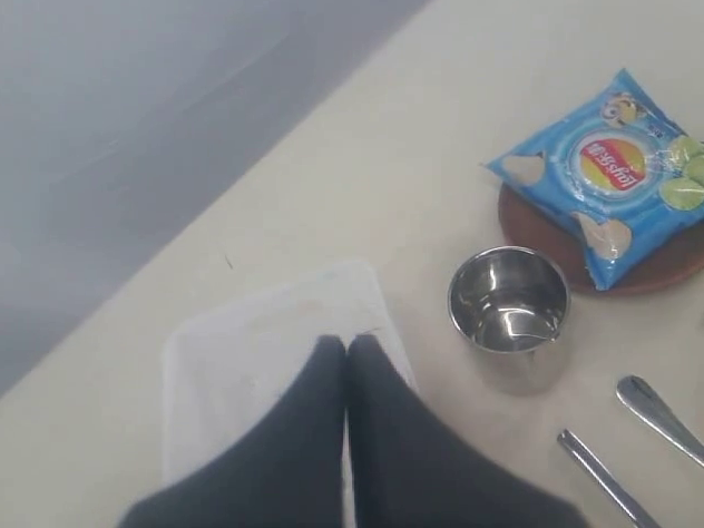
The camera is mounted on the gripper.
camera depth of the spot at x=155, y=289 - 520 mm
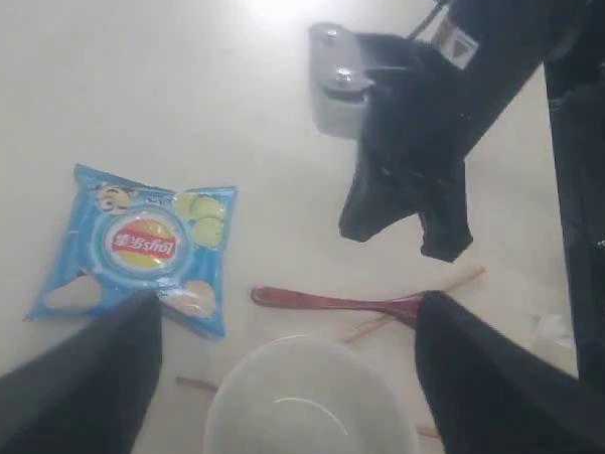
camera depth of the spot at x=265, y=211 - 425 mm
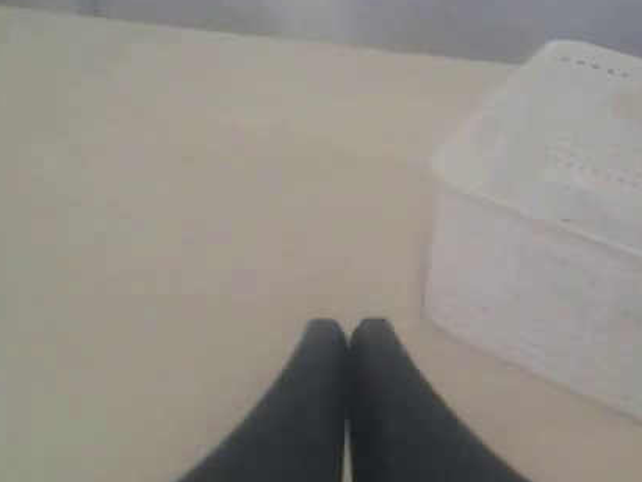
camera depth of the spot at x=14, y=143 - 486 mm
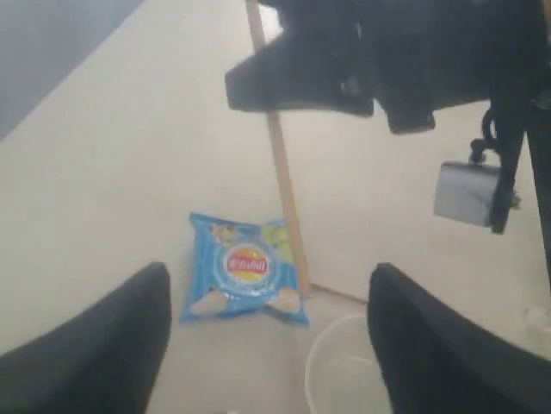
camera depth of the spot at x=174, y=177 - 524 mm
